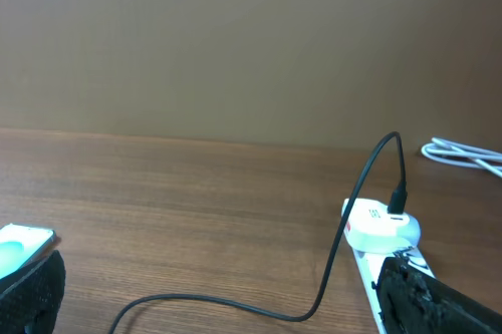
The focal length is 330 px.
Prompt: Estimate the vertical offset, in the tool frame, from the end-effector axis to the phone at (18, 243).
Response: down by 16.9 centimetres

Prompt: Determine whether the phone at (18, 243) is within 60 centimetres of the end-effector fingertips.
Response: yes

